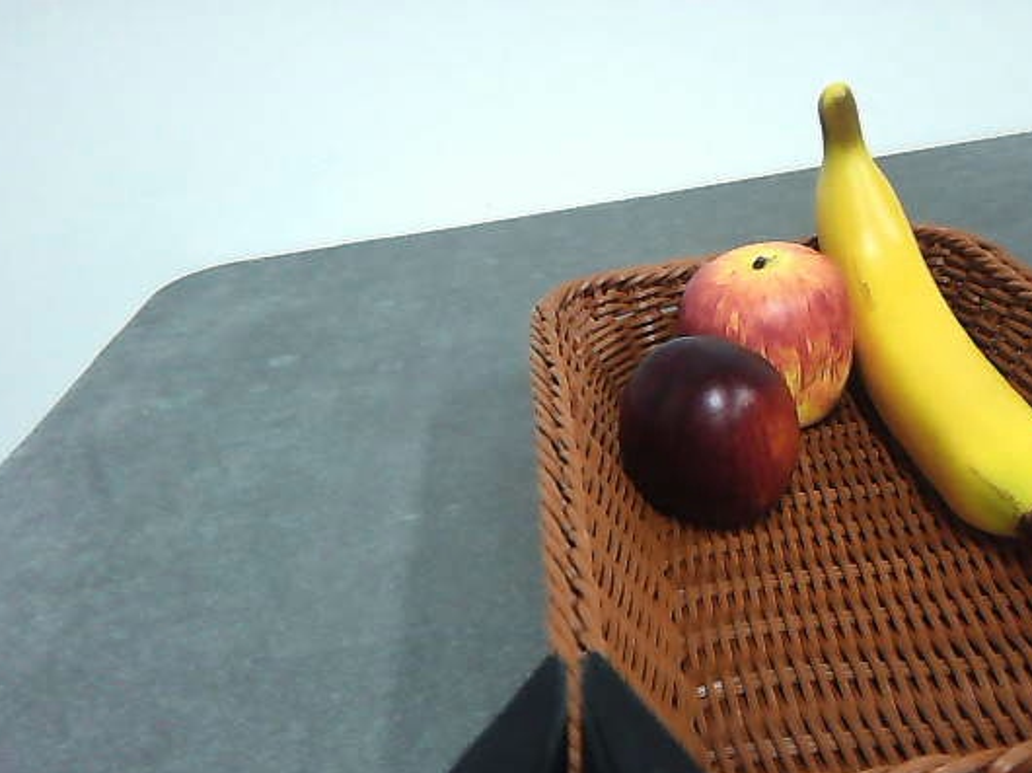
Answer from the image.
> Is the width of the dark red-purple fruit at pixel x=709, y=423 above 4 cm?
yes
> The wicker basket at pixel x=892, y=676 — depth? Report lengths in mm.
260 mm
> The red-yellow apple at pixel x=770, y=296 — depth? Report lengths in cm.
32.9 cm
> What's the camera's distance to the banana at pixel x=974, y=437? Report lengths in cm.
28.8 cm
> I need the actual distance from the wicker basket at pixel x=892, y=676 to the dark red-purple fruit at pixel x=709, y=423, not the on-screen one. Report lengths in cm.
9.7 cm
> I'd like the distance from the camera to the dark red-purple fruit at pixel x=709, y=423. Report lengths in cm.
29.6 cm
